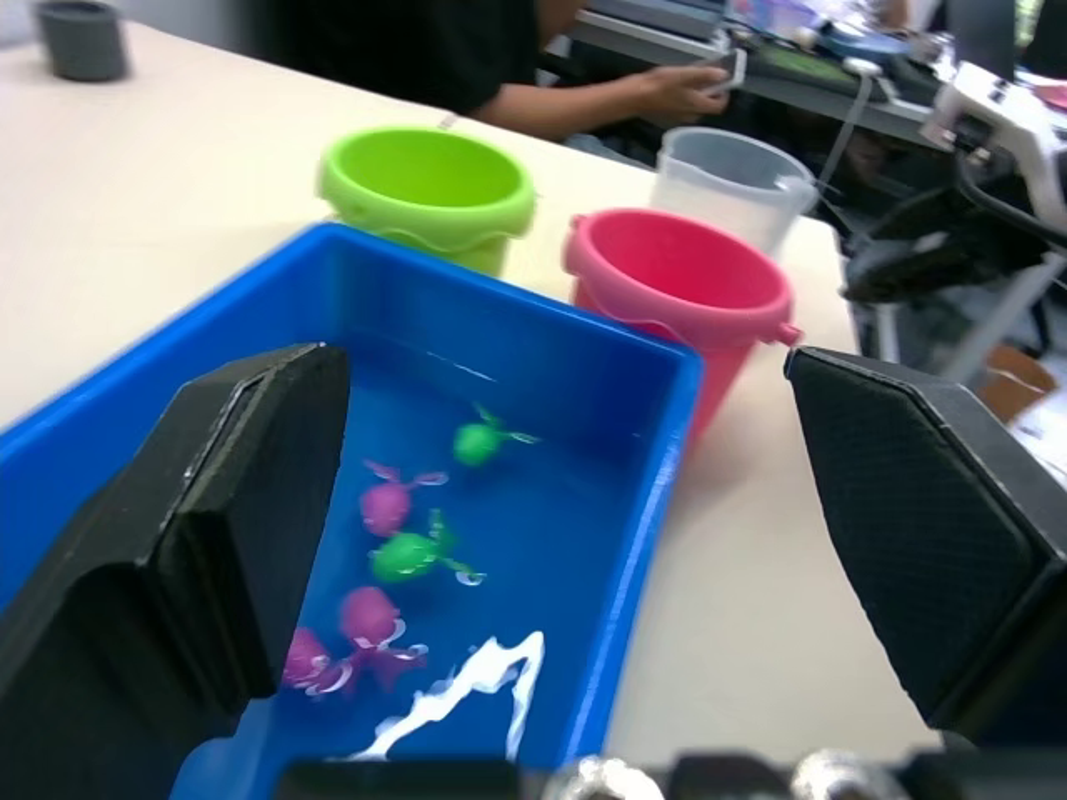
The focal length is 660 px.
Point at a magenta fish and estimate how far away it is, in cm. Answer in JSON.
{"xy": [372, 624], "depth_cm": 22.7}
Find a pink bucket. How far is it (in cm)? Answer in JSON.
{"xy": [697, 265], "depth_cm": 37.9}
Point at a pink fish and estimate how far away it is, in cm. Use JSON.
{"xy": [384, 504], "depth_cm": 26.7}
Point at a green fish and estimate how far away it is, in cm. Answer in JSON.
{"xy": [479, 440], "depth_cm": 30.7}
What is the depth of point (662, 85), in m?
0.902
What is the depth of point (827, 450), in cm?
8.9
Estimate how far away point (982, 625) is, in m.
0.062
